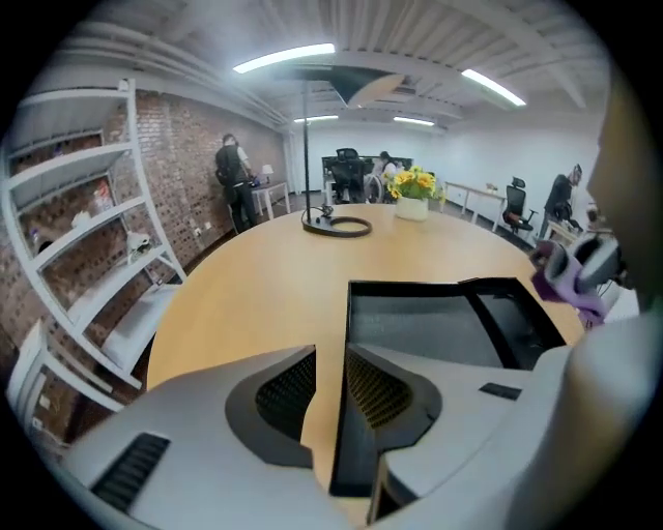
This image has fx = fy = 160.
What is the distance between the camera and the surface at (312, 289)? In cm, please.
25.7 centimeters
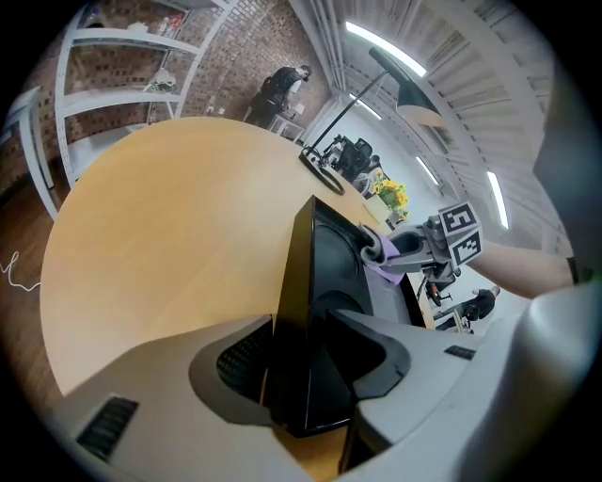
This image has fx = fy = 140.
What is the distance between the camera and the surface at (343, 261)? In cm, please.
17.8 centimeters
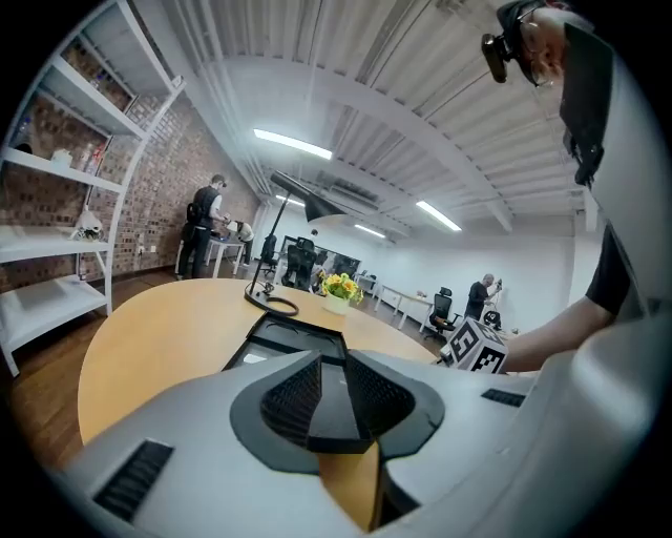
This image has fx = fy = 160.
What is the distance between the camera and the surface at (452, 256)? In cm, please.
348.7 centimeters
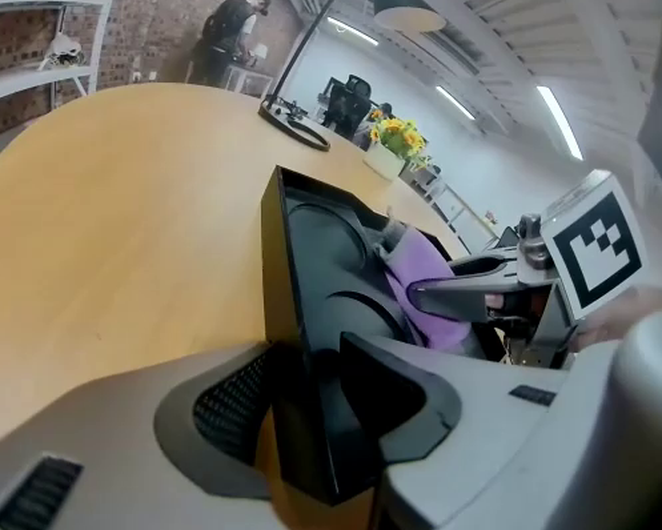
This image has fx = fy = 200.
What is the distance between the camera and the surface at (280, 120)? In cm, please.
37.8 centimeters
